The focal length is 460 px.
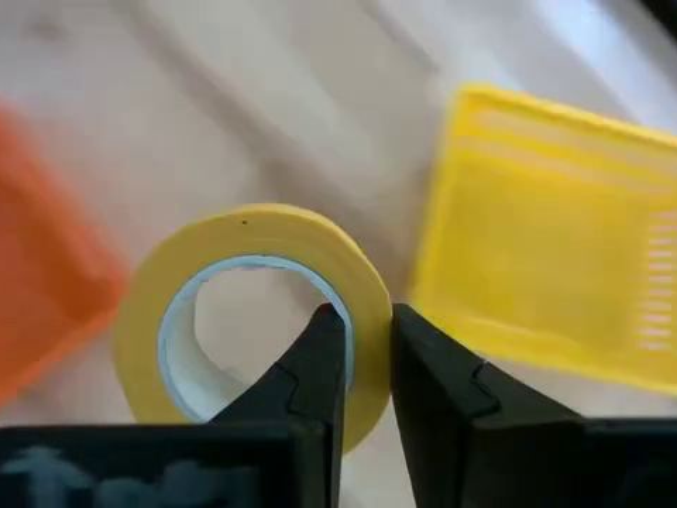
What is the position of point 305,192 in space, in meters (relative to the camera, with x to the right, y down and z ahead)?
(-0.018, -0.033, 0.248)

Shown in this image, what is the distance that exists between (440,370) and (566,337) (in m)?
0.209

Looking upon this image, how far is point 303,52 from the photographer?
25.3 centimetres

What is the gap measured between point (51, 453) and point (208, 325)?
0.211 meters

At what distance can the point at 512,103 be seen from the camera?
207mm

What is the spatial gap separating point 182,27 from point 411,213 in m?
0.160

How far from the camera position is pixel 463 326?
24.4cm

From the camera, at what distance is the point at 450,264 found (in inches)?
9.76

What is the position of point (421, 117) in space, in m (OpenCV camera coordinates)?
(0.046, -0.077, 0.259)

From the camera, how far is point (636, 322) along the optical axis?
248 millimetres

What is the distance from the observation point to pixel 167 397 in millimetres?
103

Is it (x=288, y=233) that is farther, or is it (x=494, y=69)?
(x=494, y=69)

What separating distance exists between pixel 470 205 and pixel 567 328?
0.086m

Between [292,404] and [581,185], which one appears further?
[581,185]

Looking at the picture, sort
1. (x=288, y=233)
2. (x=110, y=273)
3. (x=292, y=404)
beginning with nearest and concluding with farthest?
1. (x=292, y=404)
2. (x=288, y=233)
3. (x=110, y=273)

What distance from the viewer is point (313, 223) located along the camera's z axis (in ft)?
0.325

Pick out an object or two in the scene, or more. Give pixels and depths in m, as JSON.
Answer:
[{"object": "yellow tape roll", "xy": [251, 233], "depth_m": 0.098}]

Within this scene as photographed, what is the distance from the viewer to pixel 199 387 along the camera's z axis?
11.0 centimetres
